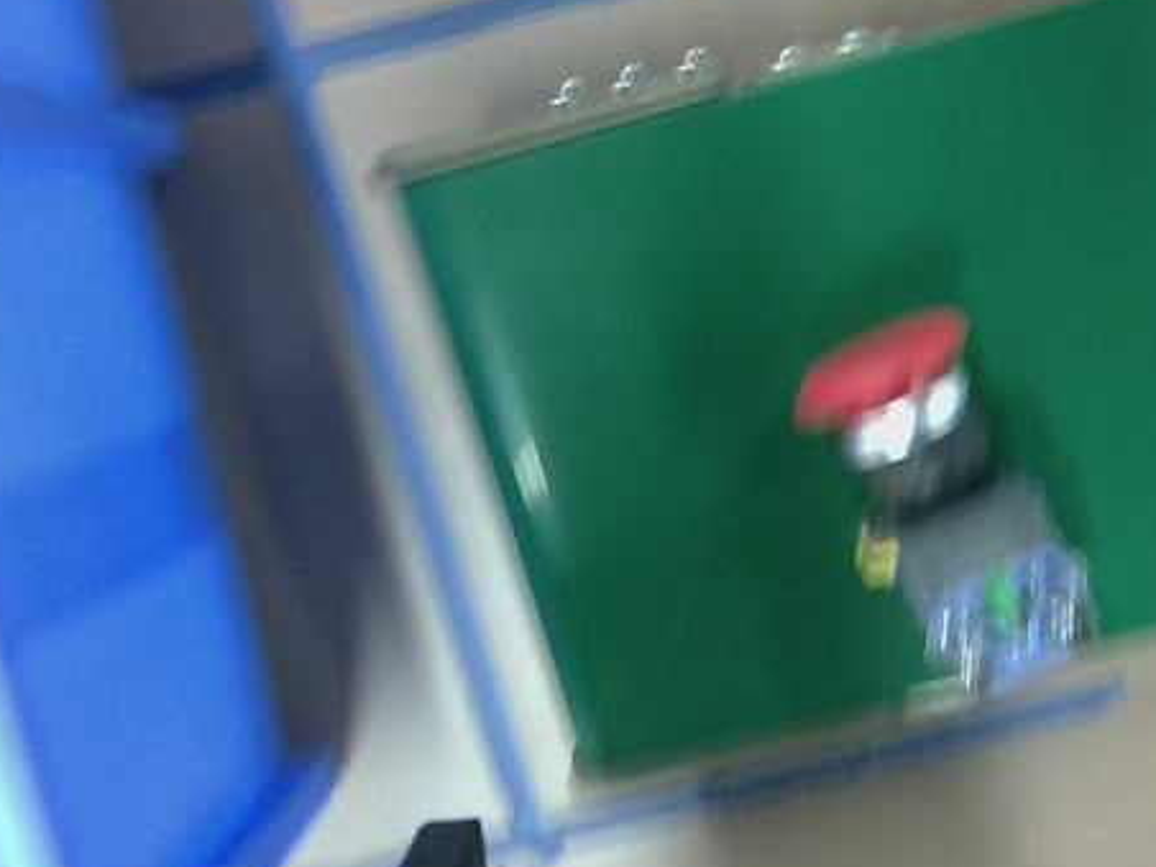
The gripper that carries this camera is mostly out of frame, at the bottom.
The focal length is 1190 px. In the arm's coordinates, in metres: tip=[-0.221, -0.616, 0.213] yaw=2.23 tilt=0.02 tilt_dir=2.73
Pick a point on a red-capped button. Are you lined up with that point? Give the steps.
Red-capped button: at (901, 356)
Going straight down, the gripper lands at: (787, 587)
Offset right in the picture ~ 0.029 m
Offset up in the picture ~ 0.059 m
Picture right, in the arm's axes = (cos(yaw), sin(yaw)) = (cos(2.23), sin(2.23)) = (-0.612, 0.790)
Picture up, in the arm's axes = (-sin(yaw), cos(yaw)) = (-0.790, -0.612)
Move = offset right * picture right + offset up * picture up = 0.029 * (-0.612, 0.790) + 0.059 * (-0.790, -0.612) = (-0.064, -0.013) m
Target = tip + move = (-0.221, -0.616) + (-0.064, -0.013) = (-0.285, -0.629) m
Distance to move = sqrt((-0.064)**2 + (-0.013)**2) = 0.065 m
Lined up (within 0.02 m)? 0.065 >= 0.02, so no
